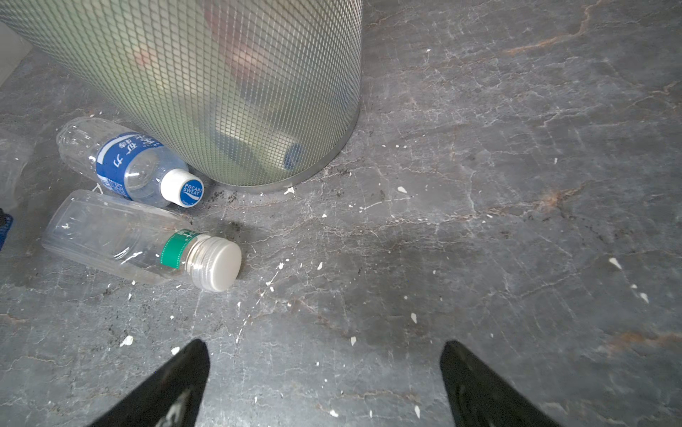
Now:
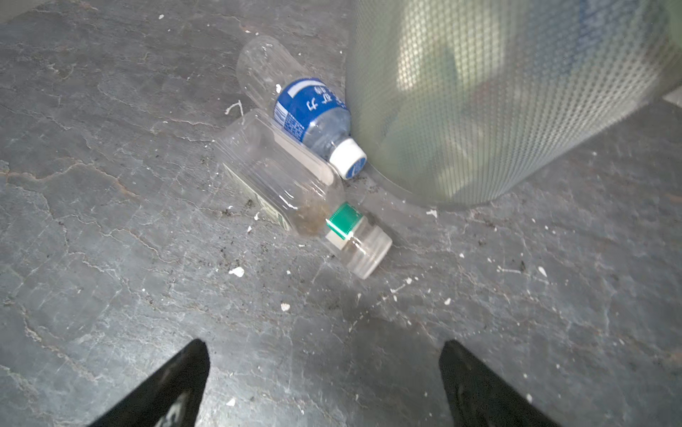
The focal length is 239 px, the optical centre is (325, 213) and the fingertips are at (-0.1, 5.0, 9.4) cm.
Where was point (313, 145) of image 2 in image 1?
[146, 193]
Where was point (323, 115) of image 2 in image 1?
[132, 163]
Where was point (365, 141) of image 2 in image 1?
[199, 163]
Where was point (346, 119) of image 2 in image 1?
[167, 154]
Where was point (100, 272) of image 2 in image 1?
[10, 406]
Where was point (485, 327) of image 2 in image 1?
[359, 271]
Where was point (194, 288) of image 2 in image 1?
[92, 376]
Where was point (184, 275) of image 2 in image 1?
[81, 369]
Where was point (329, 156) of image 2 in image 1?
[161, 194]
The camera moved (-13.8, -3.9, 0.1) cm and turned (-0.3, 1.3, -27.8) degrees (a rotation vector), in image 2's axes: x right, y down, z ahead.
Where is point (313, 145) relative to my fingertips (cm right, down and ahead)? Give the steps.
Same point in image 1: (146, 193)
Lens distortion: small
Corrected for the turn = (146, 193) rotated by (0.3, -1.3, 27.8) degrees = (168, 108)
Parallax in x = 168 - 313 = -145 px
Pixels from centre = 168 - 325 = -157 px
Depth = (focal length * move right - pixels from centre * move ahead) / parallax = (239 * (-13.8) - (-157) * 0.1) / (-145) = (-3298.2 - (-15.7)) / (-145) = -3282.5 / (-145) = 22.6 cm
Right of the camera ~ -1.2 cm
Down from the camera ~ -6.0 cm
From the fingertips = (right, down, depth) - fingertips = (-1.2, -6.0, 22.6) - (-0.1, 5.0, 9.4) = (-1.1, -11.0, 13.2) cm
Is that point where the fingertips would close? no
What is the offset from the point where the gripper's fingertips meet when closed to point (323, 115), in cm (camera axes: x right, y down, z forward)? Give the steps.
Same point in image 1: (132, 163)
Lens distortion: small
Corrected for the turn = (132, 163) rotated by (0.3, -1.3, 27.8) degrees = (170, 74)
Parallax in x = 170 - 323 = -153 px
Pixels from centre = 170 - 325 = -155 px
Depth = (focal length * move right - pixels from centre * move ahead) / parallax = (239 * (-13.8) - (-155) * 0.1) / (-153) = (-3298.2 - (-15.5)) / (-153) = -3282.7 / (-153) = 21.5 cm
Right of the camera ~ -0.2 cm
Down from the camera ~ -8.2 cm
From the fingertips = (right, down, depth) - fingertips = (-0.2, -8.2, 21.5) - (-0.1, 5.0, 9.4) = (-0.1, -13.2, 12.1) cm
Is that point where the fingertips would close? no
